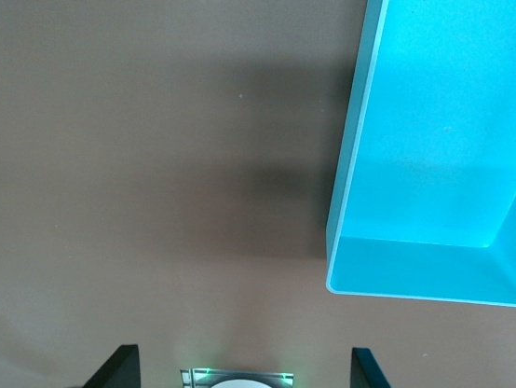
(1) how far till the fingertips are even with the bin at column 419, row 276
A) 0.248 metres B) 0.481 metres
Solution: A)
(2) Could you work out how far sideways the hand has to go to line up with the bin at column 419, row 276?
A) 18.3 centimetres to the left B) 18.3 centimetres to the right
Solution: B)
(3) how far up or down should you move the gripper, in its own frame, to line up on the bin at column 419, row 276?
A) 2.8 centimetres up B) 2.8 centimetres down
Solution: B)
